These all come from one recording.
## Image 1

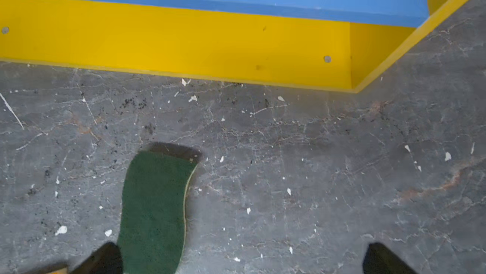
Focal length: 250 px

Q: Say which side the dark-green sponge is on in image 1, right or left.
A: left
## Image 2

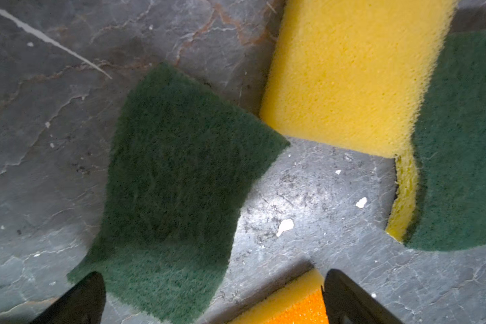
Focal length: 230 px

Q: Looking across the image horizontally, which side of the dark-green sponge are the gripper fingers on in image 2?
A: left
